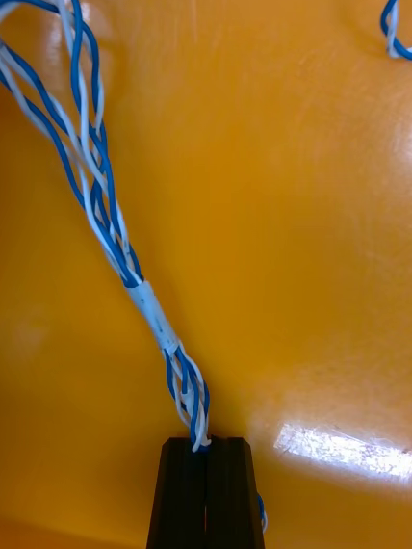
### From the camera's point of view, is the point at 28,31 more than 10 centimeters away?
A: Yes B: No
B

### Tell me how far into the scene the point at 147,135 sits, measured from the camera.
A: 7.7 centimeters B: 2.0 centimeters C: 3.9 centimeters
A

### Compute the depth of the point at 93,80 in camera coordinates.
A: 3.4 centimeters B: 7.3 centimeters
B

### What is the distance between the camera and the point at 25,114?
A: 1.5 centimeters B: 7.5 centimeters C: 2.5 centimeters D: 4.4 centimeters
B

